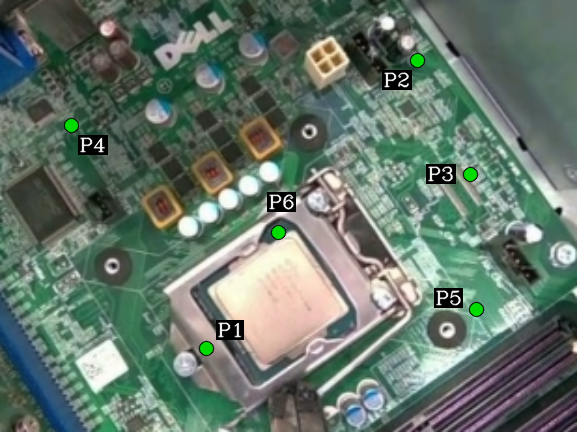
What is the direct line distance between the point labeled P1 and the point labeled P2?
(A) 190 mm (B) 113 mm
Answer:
B
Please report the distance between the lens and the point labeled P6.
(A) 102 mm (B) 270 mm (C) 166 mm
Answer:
C
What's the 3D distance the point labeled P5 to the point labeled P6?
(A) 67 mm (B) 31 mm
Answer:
A
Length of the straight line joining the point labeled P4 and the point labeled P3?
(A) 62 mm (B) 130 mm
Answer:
B
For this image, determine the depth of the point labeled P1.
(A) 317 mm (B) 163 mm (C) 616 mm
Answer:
B
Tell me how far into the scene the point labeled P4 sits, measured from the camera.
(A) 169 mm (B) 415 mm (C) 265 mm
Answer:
A
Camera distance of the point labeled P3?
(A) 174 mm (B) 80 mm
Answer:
A
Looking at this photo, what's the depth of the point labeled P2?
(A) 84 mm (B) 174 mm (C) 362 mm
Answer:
B
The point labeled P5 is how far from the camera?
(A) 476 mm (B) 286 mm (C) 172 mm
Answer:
C
